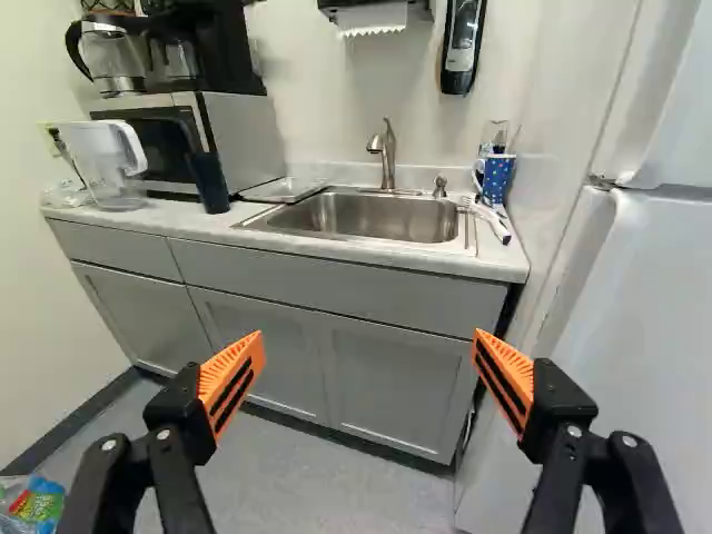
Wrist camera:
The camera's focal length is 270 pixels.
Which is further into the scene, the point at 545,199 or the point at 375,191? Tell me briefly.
The point at 375,191, by depth.
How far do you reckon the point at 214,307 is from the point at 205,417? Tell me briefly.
My estimate is 32.9 in.
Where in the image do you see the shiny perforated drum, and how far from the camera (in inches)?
I'd need a view that shows the shiny perforated drum, and this one doesn't.
